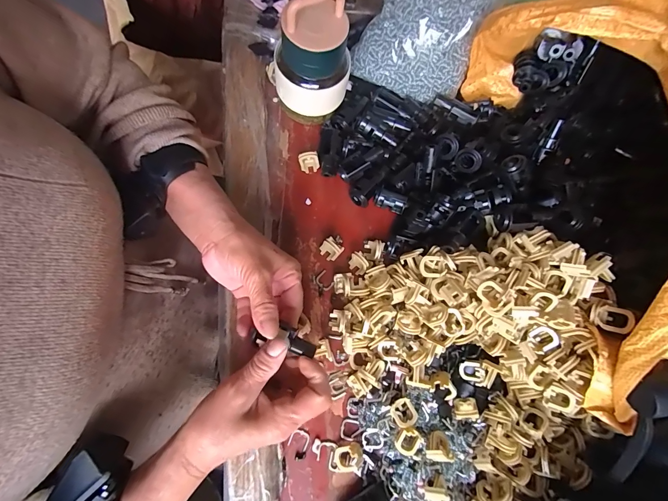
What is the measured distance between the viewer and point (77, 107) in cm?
26.3

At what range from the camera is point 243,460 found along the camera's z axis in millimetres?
297

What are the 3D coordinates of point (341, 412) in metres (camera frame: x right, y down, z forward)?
(0.007, 0.163, 0.331)

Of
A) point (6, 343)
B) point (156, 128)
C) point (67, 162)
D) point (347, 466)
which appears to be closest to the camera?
point (6, 343)

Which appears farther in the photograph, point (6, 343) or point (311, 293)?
point (311, 293)

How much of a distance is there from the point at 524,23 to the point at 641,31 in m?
0.081

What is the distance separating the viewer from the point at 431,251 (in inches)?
13.35

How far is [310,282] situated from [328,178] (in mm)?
122

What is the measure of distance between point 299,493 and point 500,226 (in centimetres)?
32.1

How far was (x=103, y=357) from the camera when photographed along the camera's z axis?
8.88 inches

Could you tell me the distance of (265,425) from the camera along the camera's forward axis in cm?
23.1

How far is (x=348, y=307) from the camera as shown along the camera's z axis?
1.128 feet

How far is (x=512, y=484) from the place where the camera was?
0.989 feet

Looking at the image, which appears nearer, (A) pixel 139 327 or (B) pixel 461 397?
(A) pixel 139 327

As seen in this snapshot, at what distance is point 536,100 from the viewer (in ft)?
1.258

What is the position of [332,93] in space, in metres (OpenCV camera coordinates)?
(-0.001, -0.163, 0.343)

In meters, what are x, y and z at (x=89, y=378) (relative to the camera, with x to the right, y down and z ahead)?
(-0.157, 0.082, 0.211)

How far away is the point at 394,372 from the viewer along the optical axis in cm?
33.4

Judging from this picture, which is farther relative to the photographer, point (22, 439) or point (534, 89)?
point (534, 89)

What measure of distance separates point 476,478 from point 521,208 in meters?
0.269

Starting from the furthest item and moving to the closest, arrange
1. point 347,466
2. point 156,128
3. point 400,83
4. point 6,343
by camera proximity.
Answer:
point 400,83 → point 347,466 → point 156,128 → point 6,343

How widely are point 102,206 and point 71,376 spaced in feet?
0.359

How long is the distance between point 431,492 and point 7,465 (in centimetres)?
30.8
